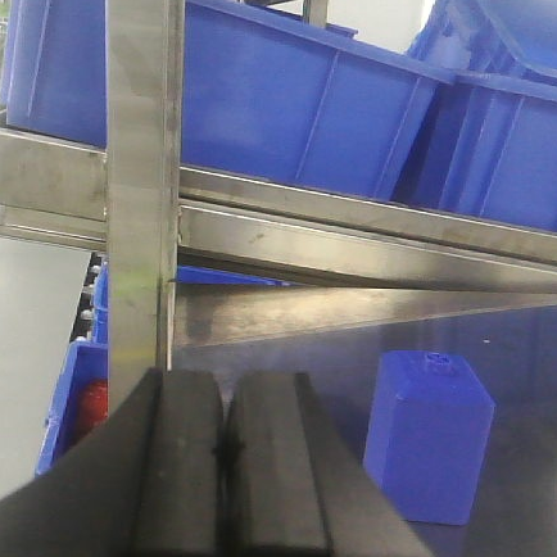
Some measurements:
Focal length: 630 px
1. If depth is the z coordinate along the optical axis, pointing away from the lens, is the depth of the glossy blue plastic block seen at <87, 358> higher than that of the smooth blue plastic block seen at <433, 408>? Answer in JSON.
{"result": "yes"}
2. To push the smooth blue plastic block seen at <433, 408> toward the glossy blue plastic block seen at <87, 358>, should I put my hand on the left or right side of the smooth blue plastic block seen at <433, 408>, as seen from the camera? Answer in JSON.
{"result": "right"}
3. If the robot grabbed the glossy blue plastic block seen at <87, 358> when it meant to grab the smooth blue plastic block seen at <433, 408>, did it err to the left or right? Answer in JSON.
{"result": "left"}
